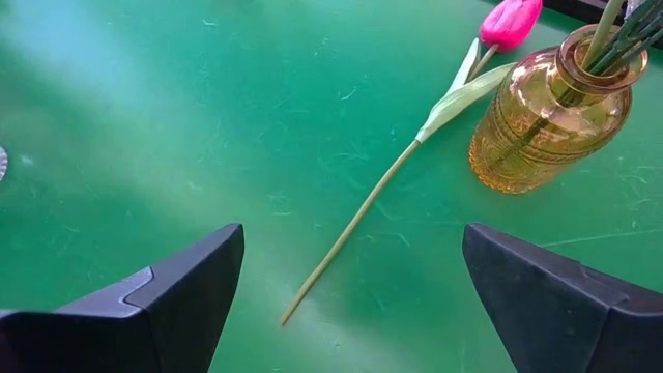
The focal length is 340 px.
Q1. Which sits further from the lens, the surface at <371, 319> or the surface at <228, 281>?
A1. surface at <371, 319>

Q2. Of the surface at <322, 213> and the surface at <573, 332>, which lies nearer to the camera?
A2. surface at <573, 332>

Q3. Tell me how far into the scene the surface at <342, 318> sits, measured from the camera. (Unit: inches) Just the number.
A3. 10.0

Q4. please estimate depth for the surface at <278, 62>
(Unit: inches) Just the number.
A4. 12.9

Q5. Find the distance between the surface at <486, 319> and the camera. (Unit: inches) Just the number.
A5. 9.3

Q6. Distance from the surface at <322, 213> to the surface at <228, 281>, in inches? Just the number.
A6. 7.4

